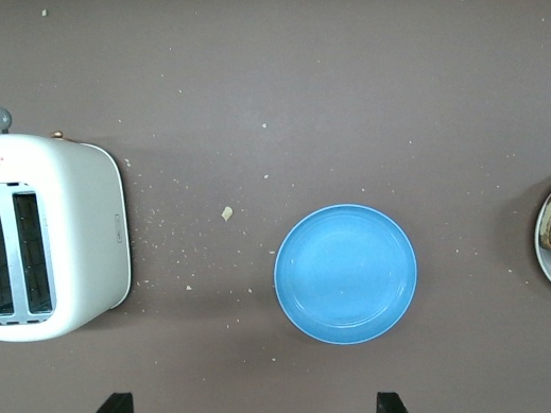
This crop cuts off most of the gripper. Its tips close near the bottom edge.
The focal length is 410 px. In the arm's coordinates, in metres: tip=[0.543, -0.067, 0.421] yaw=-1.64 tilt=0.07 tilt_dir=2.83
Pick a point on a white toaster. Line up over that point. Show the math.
White toaster: pixel (37, 209)
Spot straight below the gripper: (280, 242)
Offset right in the image ≈ -0.258 m
Offset up in the image ≈ 0.061 m
Image right, in the arm's axes = (cos(yaw), sin(yaw)) = (cos(-1.64), sin(-1.64)) = (-0.069, -0.998)
Image up, in the arm's axes = (-sin(yaw), cos(yaw)) = (0.998, -0.069)
Move = offset right * image right + offset up * image up = -0.258 * (-0.069, -0.998) + 0.061 * (0.998, -0.069) = (0.079, 0.253) m
Target = tip + move = (0.543, -0.067) + (0.079, 0.253) = (0.622, 0.186) m
Length of the move = sqrt(0.079^2 + 0.253^2) = 0.265 m
Lined up already (within 0.02 m)? 0.265 >= 0.02, so no
